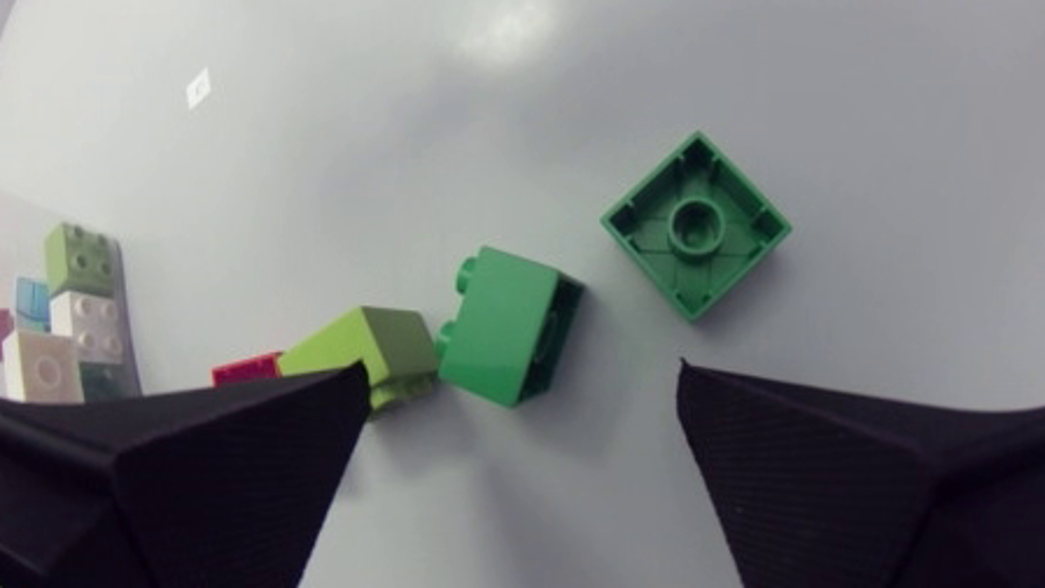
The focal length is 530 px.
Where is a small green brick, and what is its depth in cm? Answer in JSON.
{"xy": [500, 346], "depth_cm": 11.3}
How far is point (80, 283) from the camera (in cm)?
17.3
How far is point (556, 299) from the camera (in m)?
0.119
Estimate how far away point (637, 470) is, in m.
0.129
